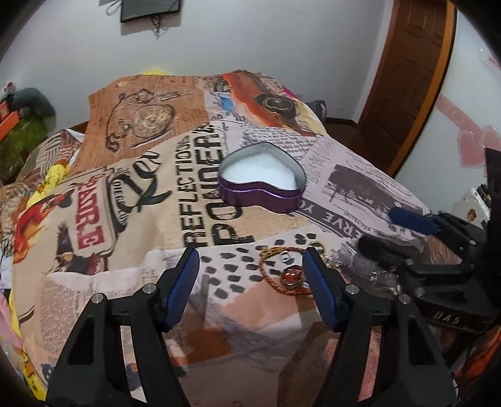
Looking at the round pendant @ [291, 276] and the purple heart-shaped box @ [260, 174], what sits nearer the lens is the round pendant.
The real-world width of the purple heart-shaped box @ [260, 174] is close to 98 millimeters.
The distance from the camera to the printed bedspread @ [162, 149] comes out to 304 millimeters.
